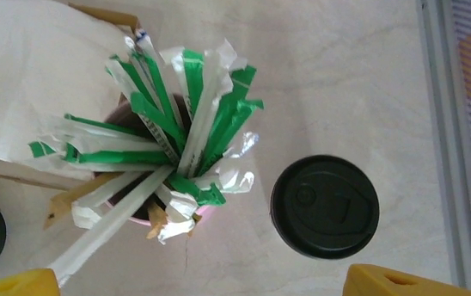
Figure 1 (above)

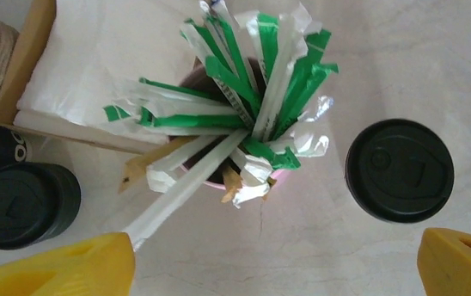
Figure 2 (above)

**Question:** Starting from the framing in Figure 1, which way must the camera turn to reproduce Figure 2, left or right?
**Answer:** left

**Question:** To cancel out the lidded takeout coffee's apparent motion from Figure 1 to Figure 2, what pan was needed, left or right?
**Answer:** right

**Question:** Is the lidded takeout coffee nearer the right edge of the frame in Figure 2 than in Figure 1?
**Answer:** yes

